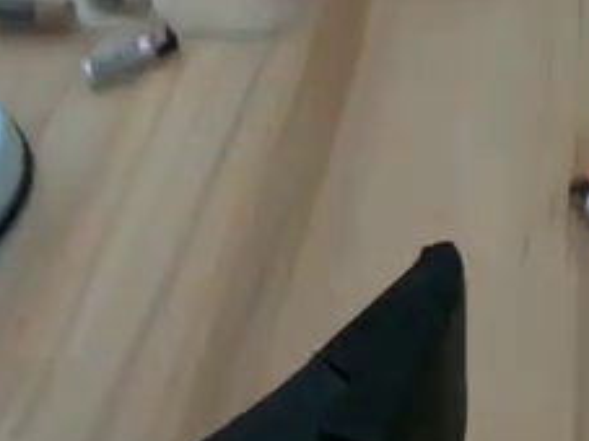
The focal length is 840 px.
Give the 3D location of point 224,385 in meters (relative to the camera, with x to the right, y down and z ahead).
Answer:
(-0.023, 0.059, 0.324)

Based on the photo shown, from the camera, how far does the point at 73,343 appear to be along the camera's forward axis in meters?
0.349

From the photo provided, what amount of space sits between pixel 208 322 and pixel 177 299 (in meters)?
0.018

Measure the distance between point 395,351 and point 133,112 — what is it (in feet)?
1.210

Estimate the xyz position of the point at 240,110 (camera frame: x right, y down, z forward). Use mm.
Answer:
(-25, -54, 417)

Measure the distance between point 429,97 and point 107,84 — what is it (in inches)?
6.51

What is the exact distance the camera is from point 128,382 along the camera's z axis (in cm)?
33.2

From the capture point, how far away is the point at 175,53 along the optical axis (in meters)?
0.454

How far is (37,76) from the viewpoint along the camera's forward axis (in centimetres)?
46.0

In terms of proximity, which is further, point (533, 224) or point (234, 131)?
point (234, 131)

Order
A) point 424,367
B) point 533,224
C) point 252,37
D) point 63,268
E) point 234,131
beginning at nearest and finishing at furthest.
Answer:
point 424,367 < point 533,224 < point 63,268 < point 234,131 < point 252,37

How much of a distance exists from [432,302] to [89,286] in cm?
29.4

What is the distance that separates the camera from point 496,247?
1.105 ft

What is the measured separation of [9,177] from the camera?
392 millimetres

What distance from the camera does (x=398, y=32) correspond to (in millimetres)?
434

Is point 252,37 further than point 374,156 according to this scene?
Yes

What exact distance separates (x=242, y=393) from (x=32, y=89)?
21.8 cm

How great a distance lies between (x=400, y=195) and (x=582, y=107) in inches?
3.86

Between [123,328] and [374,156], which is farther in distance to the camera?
[374,156]

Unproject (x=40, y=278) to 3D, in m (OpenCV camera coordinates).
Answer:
(-0.101, 0.023, 0.373)

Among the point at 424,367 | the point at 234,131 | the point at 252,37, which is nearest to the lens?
the point at 424,367

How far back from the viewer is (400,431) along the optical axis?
0.065 meters

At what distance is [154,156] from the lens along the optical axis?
0.408m
